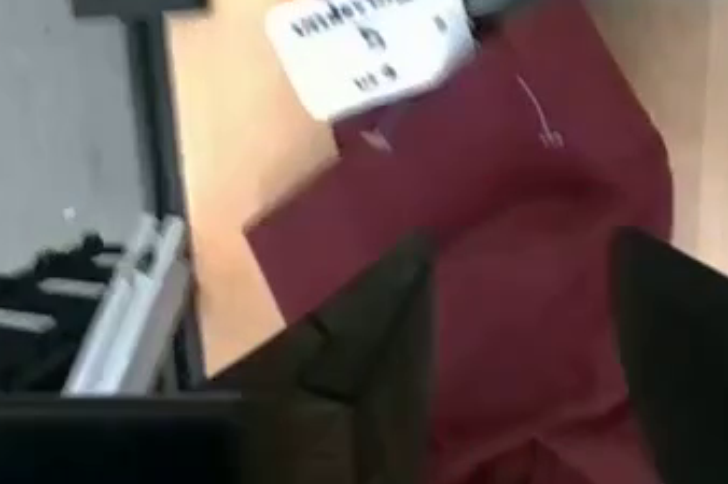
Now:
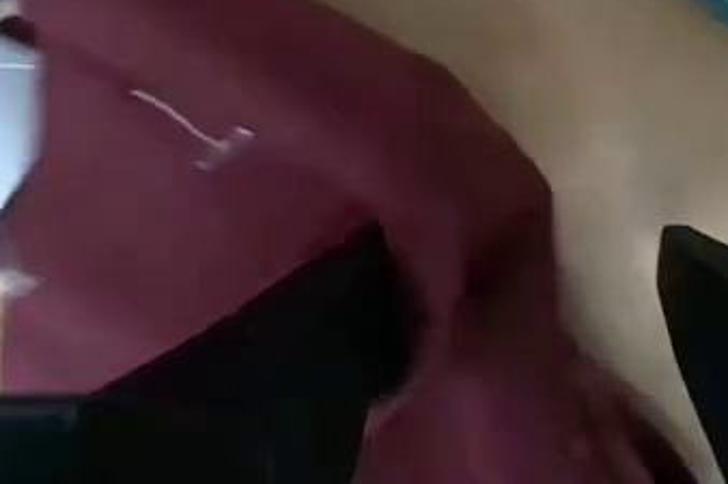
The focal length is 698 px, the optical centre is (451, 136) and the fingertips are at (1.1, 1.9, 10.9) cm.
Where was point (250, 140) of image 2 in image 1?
[562, 142]
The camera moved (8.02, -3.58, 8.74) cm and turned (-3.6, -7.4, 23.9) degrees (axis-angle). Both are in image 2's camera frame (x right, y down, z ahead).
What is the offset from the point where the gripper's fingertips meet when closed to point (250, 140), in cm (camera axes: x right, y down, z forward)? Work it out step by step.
In image 1: (562, 142)
Lens distortion: small
Corrected for the turn = (562, 142) rotated by (3.6, 7.4, -23.9) degrees = (638, 33)
Parallax in x = 638 − 250 = 388 px
Pixels from centre = 638 − 451 = 187 px
Depth = (focal length × move right − pixels from centre × move ahead) / parallax = (698 × 8.02 − 187 × 8.74) / 388 = (5597.96 − 1634.38) / 388 = 3963.58 / 388 = 10.2 cm
Right of the camera = (x − centre x) × depth / focal length = (250 − 451) × 10.2 / 698 = -2.9 cm
Down from the camera = (y − centre y) × depth / focal length = (140 − 136) × 10.2 / 698 = 0.1 cm
Offset = (right, down, depth) − fingertips = (-2.9, 0.1, 10.2) − (1.1, 1.9, 10.9) = (-4.0, -1.8, -0.7) cm
Is that point where the fingertips would close? no
